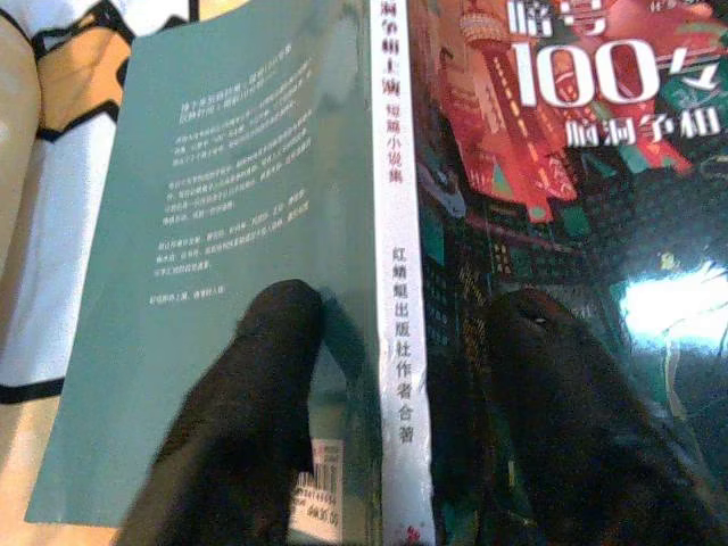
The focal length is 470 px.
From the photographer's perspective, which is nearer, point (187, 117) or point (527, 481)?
point (527, 481)

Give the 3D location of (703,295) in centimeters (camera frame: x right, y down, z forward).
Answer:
(8.4, 0.5, 11.5)

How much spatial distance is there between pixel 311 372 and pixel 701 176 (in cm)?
11.6

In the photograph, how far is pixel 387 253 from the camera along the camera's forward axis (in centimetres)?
8.6

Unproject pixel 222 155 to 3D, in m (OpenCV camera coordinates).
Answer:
(-0.052, -0.044, 0.167)

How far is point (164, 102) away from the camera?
0.609 feet

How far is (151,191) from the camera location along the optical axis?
0.172m

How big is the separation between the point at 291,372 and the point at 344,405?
21 mm

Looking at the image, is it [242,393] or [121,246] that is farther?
[121,246]

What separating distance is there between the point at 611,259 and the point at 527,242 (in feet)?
0.072

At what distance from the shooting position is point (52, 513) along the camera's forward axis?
13.8cm

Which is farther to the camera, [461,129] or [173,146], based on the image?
[173,146]

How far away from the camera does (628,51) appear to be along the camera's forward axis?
5.51 inches

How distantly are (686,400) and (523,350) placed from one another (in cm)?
5.5

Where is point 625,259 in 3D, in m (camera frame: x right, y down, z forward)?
(0.068, -0.004, 0.121)

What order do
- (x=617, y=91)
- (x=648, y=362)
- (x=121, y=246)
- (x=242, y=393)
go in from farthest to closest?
(x=121, y=246) > (x=617, y=91) > (x=648, y=362) > (x=242, y=393)

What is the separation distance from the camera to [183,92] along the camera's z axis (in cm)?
18.5

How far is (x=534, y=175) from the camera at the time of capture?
0.131m

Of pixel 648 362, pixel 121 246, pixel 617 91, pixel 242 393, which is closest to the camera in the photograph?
pixel 242 393

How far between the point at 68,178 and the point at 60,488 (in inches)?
4.57

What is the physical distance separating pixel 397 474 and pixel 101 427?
0.370 ft

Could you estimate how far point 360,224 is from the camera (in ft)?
0.315

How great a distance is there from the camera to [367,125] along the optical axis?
9.8 centimetres
